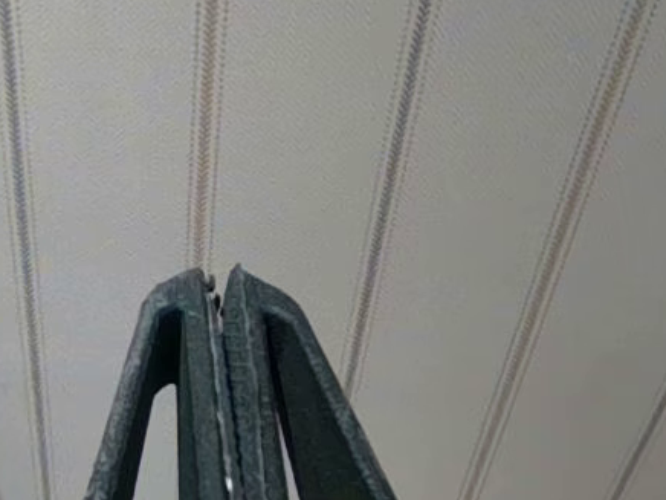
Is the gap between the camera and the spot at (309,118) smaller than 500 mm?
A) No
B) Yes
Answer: A)
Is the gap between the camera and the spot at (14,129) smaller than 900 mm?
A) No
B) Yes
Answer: B)
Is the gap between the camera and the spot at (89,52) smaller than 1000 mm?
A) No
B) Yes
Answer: B)
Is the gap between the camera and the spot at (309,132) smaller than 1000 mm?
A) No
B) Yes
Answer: B)
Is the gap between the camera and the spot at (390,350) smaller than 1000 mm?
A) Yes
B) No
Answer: A)
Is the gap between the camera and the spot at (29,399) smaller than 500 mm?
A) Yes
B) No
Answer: B)
